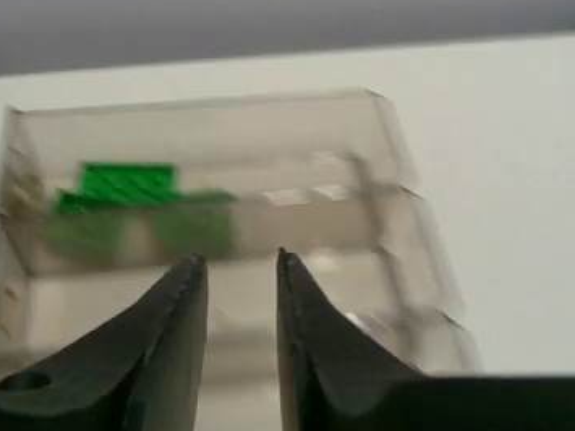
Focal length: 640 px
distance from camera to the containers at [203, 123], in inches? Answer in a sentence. The camera sees the containers at [203, 123] at a depth of 15.5in.
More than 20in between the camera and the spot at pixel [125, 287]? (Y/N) N.
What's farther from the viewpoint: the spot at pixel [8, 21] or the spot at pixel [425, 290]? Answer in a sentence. Between the spot at pixel [8, 21] and the spot at pixel [425, 290], the greater distance from the camera belongs to the spot at pixel [8, 21].
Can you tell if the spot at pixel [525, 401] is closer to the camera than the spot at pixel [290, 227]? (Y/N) Y.
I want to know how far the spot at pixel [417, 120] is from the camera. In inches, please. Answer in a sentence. The estimated depth of the spot at pixel [417, 120] from the camera is 18.5in.
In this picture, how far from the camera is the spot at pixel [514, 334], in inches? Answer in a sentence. In camera coordinates, the spot at pixel [514, 334] has a depth of 14.6in.
